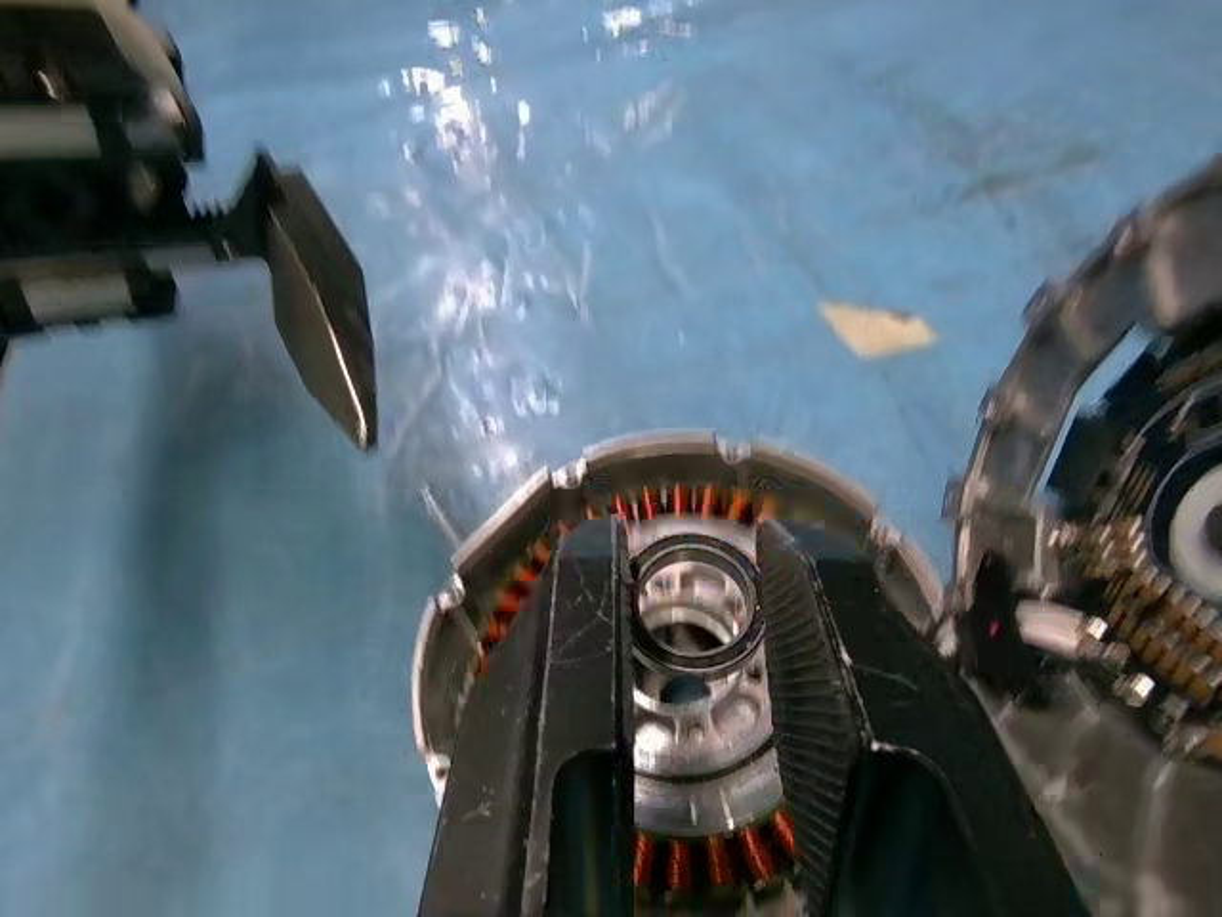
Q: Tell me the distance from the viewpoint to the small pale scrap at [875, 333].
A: 21.7 cm
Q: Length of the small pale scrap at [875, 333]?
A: 2.7 cm
